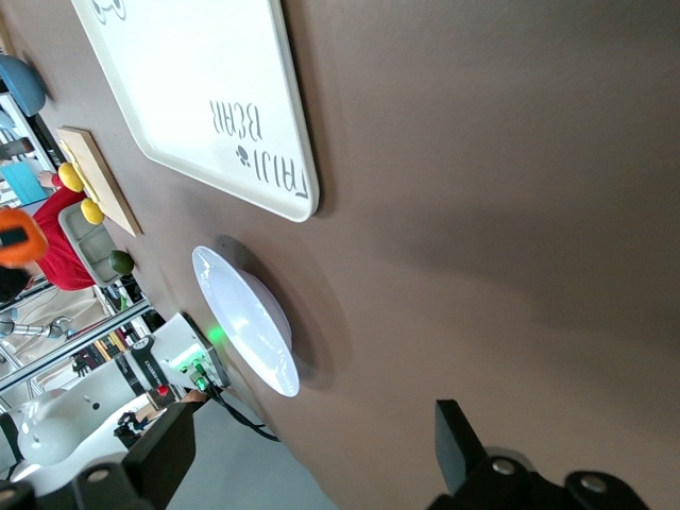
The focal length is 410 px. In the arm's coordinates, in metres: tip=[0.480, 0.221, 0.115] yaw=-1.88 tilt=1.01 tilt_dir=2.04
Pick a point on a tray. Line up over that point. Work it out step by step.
Tray: pixel (199, 71)
Spot straight below the gripper: (479, 268)
Gap right in the picture ≈ -0.275 m
Gap up in the picture ≈ 0.037 m
Picture right, in the arm's axes = (cos(yaw), sin(yaw)) = (cos(-1.88), sin(-1.88)) = (-0.304, -0.953)
Picture up, in the arm's axes = (-sin(yaw), cos(yaw)) = (0.953, -0.304)
Move = gap right · picture right + gap up · picture up = -0.275 · (-0.304, -0.953) + 0.037 · (0.953, -0.304) = (0.119, 0.251) m
Target = tip + move = (0.480, 0.221) + (0.119, 0.251) = (0.599, 0.472) m
Length of the move = √(0.119² + 0.251²) = 0.278 m
Already lined up (within 0.02 m)? 0.278 ≥ 0.02, so no
